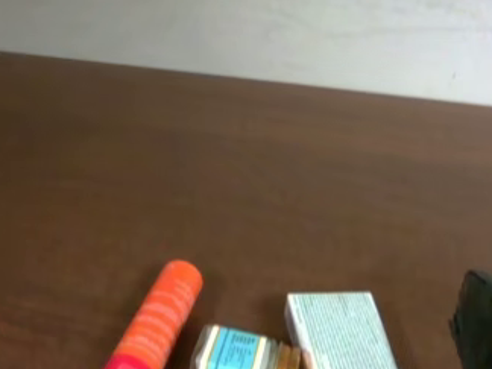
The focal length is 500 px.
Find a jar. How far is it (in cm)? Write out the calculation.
Pixel: (245, 366)
Edge pixels: (192, 361), (299, 361)
Span in the image = 299 − 192 = 107 px
True span ≈ 5.4 cm
Depth = focal length × true span / span in the image = 500 × 5.4 / 107 = 25.2 cm
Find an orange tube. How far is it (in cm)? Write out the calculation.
Pixel: (134, 368)
Edge pixels: (131, 325), (170, 348)
Span in the image = √((170 − 131)² + (348 − 325)²) = 45 px
True span ≈ 2.4 cm
Depth = focal length × true span / span in the image = 500 × 2.4 / 45 = 26.7 cm
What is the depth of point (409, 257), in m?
0.362
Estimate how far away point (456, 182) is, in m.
0.448
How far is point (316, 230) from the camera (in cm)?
38.5
